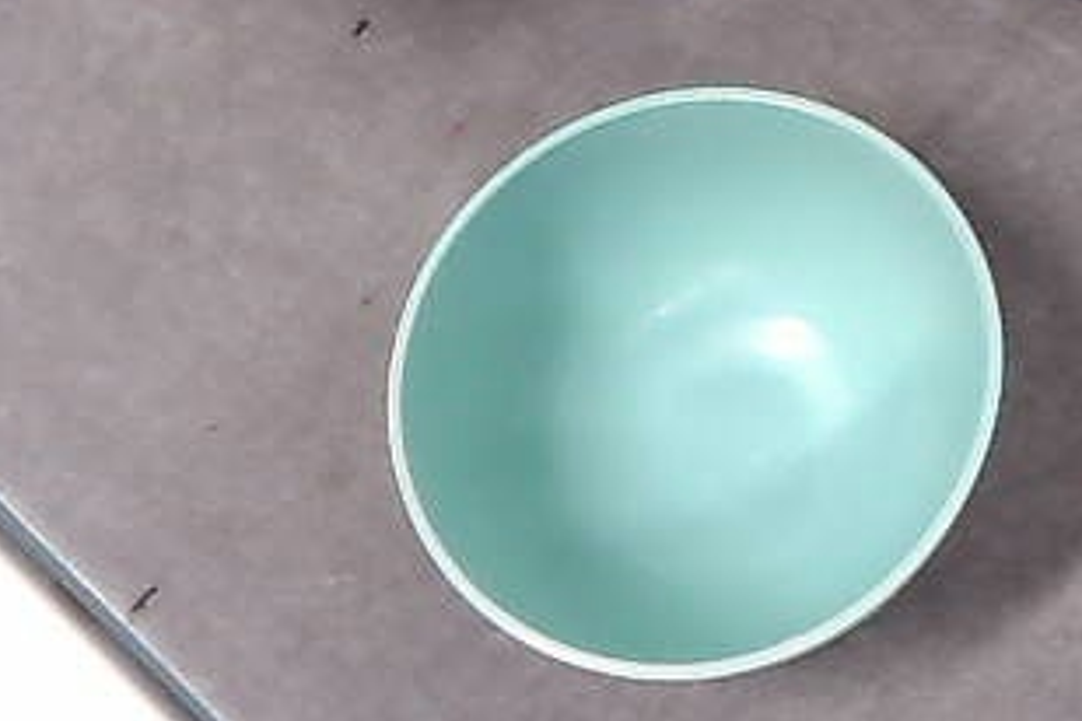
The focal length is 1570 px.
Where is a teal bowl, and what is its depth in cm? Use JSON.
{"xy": [691, 404], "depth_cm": 36.1}
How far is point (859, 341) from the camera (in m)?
0.35
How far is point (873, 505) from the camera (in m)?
0.33
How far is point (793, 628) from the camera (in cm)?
30.5
